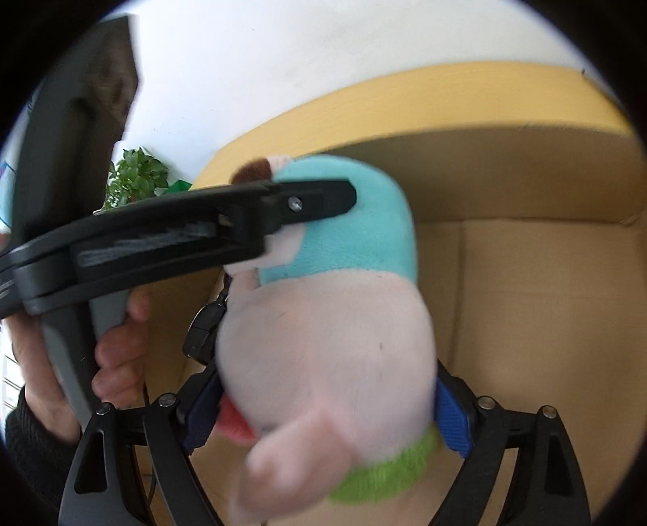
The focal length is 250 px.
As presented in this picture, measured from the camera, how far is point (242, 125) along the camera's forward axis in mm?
620

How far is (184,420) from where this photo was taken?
0.213 feet

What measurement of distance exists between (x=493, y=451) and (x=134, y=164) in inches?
44.36

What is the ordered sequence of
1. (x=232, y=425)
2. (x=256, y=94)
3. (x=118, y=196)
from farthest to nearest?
(x=118, y=196)
(x=256, y=94)
(x=232, y=425)

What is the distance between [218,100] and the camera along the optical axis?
0.539m

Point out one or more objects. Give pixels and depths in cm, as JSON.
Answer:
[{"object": "leafy green plant", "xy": [136, 178], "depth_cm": 70.4}]

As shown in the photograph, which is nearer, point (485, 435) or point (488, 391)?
point (485, 435)

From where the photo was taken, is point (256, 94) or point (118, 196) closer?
point (256, 94)

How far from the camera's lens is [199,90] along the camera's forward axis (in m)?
0.503

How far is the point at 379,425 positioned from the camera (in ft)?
0.242

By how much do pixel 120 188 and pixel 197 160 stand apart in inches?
14.35

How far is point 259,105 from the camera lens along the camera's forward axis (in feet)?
1.806

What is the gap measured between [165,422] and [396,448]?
0.269 feet

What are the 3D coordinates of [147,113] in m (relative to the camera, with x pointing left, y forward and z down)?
(0.640, 0.577, -0.596)

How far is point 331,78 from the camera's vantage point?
443mm

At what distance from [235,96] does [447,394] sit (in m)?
0.769

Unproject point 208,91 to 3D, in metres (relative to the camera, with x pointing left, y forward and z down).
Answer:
(0.333, 0.509, -0.541)

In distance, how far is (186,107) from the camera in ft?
1.846
